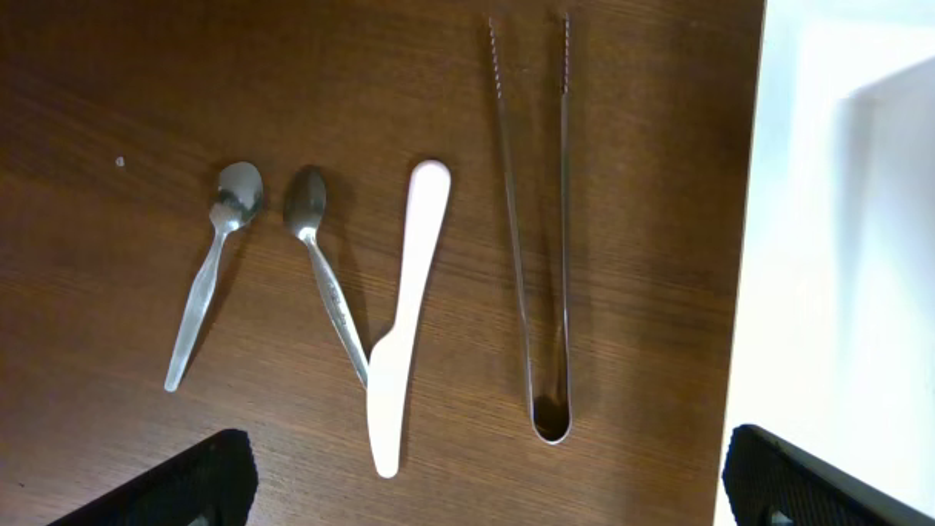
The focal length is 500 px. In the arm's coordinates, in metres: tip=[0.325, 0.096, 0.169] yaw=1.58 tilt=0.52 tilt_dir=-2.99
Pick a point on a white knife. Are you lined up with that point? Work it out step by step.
White knife: at (391, 356)
Where the gripper would land: (519, 358)
Gap right in the picture: about -0.071 m
Gap up in the picture: about 0.001 m
Picture right, in the arm's axes = (cos(yaw), sin(yaw)) = (cos(1.58), sin(1.58)) = (-0.009, 1.000)
Picture up, in the arm's axes = (-sin(yaw), cos(yaw)) = (-1.000, -0.009)
Move = gap right * picture right + gap up * picture up = -0.071 * (-0.009, 1.000) + 0.001 * (-1.000, -0.009) = (0.000, -0.071) m
New position = tip + move = (0.325, 0.096) + (0.000, -0.071) = (0.325, 0.025) m
Distance to move = sqrt(0.000^2 + (-0.071)^2) = 0.071 m
Lined up (within 0.02 m)? 0.071 >= 0.02, so no
